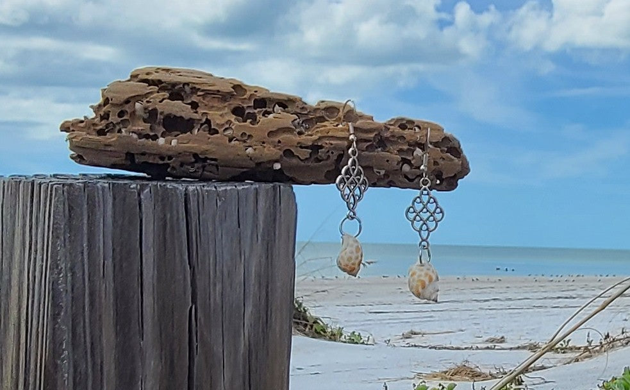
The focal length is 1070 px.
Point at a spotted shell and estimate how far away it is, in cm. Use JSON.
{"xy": [350, 255], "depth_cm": 42.6}
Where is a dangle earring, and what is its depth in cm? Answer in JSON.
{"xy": [351, 197], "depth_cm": 42.1}
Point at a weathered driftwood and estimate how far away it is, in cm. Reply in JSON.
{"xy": [250, 135], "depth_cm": 42.6}
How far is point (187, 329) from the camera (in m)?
0.362
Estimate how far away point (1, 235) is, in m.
0.381
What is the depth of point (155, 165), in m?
0.429
